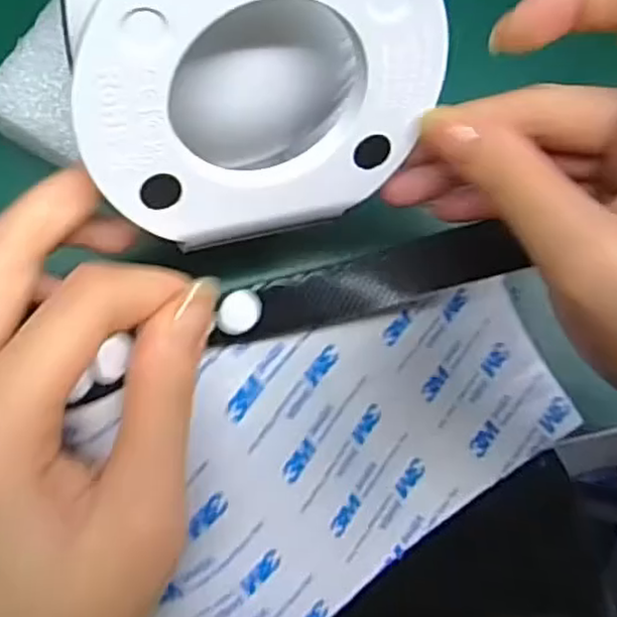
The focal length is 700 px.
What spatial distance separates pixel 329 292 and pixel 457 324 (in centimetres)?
7.9

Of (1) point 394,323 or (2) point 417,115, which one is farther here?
(1) point 394,323

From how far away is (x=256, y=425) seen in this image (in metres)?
0.192

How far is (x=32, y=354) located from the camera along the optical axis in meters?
0.136

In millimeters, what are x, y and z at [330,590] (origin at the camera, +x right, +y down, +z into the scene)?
(4, 78, 219)

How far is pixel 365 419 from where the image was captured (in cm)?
22.1

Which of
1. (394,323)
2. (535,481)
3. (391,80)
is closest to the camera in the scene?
(391,80)

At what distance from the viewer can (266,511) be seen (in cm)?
19.8

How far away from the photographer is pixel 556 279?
0.501ft

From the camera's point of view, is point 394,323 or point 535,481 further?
point 535,481

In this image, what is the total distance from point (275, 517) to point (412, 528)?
0.057 m

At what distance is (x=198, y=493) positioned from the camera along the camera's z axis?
182 mm

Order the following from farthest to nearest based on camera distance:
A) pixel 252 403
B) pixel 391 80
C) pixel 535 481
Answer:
pixel 535 481
pixel 252 403
pixel 391 80

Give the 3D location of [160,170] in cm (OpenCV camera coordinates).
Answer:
(-3.4, -3.2, 15.3)

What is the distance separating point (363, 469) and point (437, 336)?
0.049 metres

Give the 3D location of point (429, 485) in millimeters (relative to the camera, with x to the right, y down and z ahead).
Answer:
(37, 54, 241)

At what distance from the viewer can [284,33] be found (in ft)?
0.487

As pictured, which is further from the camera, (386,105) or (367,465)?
(367,465)

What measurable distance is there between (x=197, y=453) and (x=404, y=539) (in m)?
0.087

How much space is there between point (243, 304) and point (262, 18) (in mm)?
67

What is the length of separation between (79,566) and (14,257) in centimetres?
6.3

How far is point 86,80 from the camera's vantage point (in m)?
0.131

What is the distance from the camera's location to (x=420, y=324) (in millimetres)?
230
